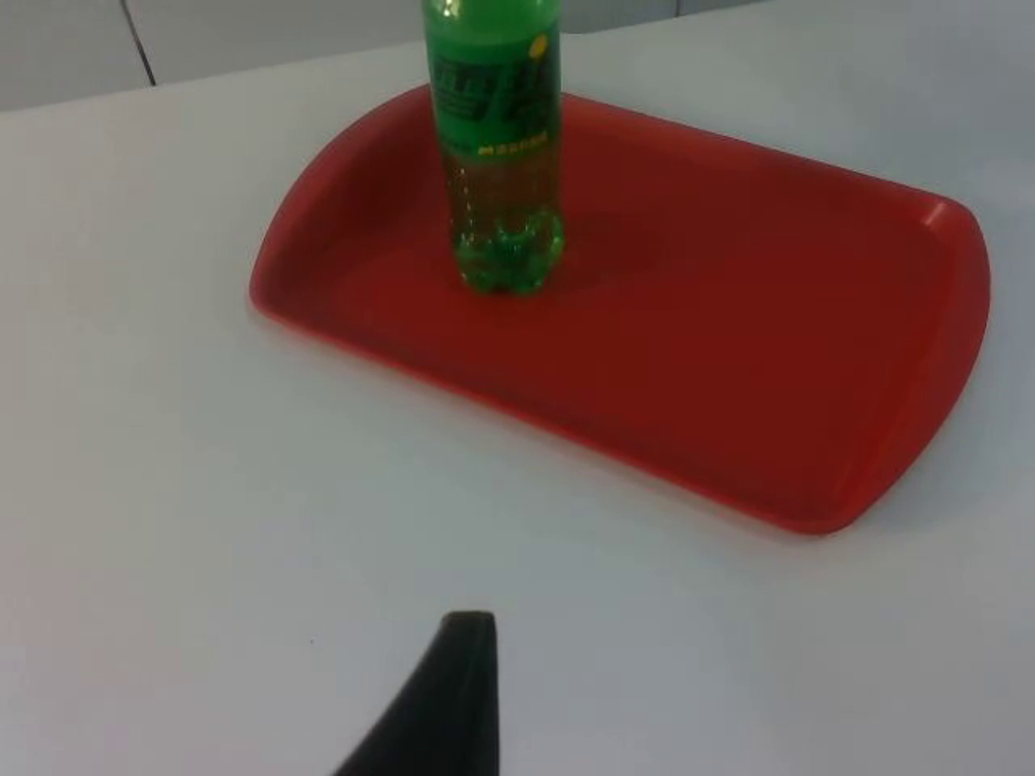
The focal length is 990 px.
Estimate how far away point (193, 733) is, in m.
0.404
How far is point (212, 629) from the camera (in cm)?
43.2
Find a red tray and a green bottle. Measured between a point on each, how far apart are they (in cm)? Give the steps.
Red tray: at (756, 324), depth ≈ 53.6 cm
Green bottle: at (494, 49), depth ≈ 43.5 cm
Difference in the image plane ≈ 17.8 cm
Depth difference = 53.6 - 43.5 = 10.1 cm
Distance = sqrt(difference in the image plane^2 + depth difference^2) = sqrt(17.8^2 + 10.1^2) = 20.5 cm
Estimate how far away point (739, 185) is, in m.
0.609
